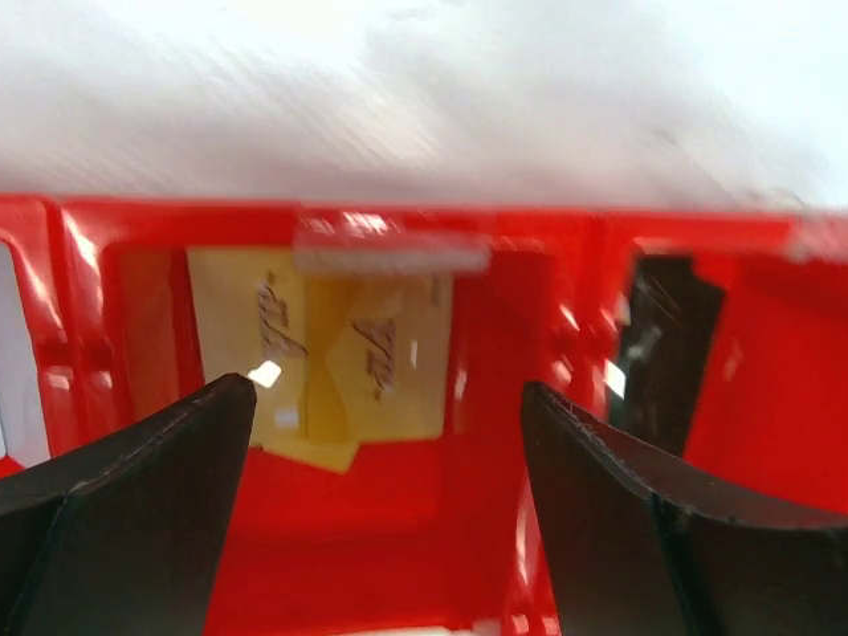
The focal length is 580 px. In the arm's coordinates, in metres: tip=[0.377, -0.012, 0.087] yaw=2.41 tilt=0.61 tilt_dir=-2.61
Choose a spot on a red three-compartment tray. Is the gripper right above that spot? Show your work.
Red three-compartment tray: pixel (392, 543)
Spot straight below the gripper: (352, 313)
Offset right in the image ≈ 0.014 m
Offset up in the image ≈ -0.102 m
Image right, in the arm's axes = (cos(yaw), sin(yaw)) = (cos(2.41), sin(2.41)) = (-0.744, 0.668)
Image up, in the arm's axes = (-sin(yaw), cos(yaw)) = (-0.668, -0.744)
Move = offset right × image right + offset up × image up = 0.014 × (-0.744, 0.668) + (-0.102) × (-0.668, -0.744) = (0.058, 0.085) m
Target = tip + move = (0.377, -0.012) + (0.058, 0.085) = (0.435, 0.073) m
Distance to move = √(0.058² + 0.085²) = 0.103 m
Lined up (within 0.02 m)? 0.103 ≥ 0.02, so no
